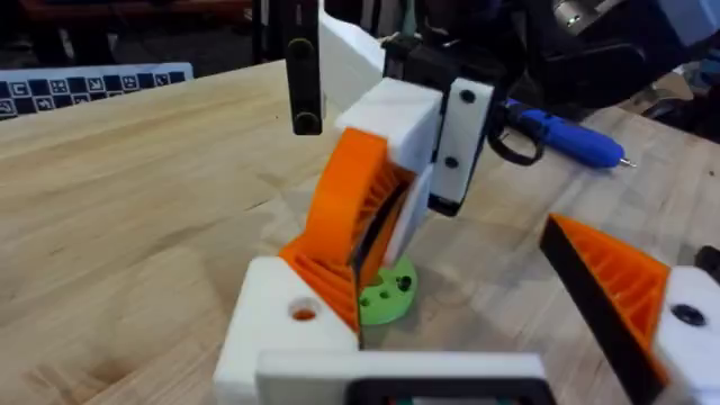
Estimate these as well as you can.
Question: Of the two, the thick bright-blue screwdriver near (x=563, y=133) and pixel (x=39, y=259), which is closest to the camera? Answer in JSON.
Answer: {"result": "pixel (x=39, y=259)"}

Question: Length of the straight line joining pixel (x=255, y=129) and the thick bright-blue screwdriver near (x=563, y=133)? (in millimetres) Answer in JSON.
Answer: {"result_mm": 450}

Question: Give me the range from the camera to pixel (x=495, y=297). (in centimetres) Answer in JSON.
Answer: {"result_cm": 38.0}

